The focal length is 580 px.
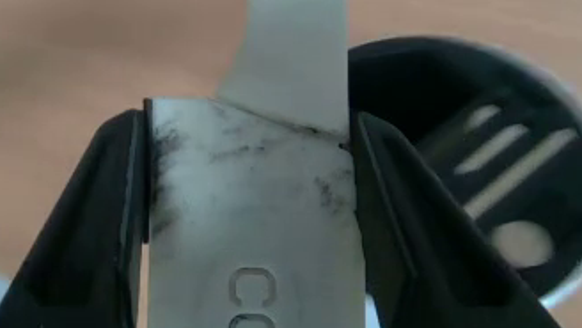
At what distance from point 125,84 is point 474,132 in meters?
0.402

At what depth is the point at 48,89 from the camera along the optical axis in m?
0.594

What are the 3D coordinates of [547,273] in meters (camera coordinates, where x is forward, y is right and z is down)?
(0.258, 0.104, 0.045)

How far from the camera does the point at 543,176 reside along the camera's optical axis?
281 millimetres

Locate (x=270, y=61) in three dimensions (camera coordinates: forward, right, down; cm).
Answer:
(13.7, -0.5, -2.4)

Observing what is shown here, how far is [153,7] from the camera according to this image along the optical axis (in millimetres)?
656

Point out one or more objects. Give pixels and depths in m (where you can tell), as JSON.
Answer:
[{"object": "holder", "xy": [511, 181], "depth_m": 0.281}, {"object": "knife", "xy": [259, 234]}]

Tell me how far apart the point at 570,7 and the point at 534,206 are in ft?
1.365

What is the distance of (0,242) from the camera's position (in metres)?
0.493

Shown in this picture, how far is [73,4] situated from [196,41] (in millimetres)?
181

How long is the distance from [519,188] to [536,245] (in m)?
0.028

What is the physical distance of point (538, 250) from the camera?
264 millimetres

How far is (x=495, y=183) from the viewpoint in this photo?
281 mm

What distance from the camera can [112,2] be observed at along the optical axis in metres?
0.668

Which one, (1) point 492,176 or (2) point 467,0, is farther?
(2) point 467,0

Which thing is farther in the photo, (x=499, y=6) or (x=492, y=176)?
(x=499, y=6)

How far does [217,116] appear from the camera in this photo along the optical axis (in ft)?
0.424
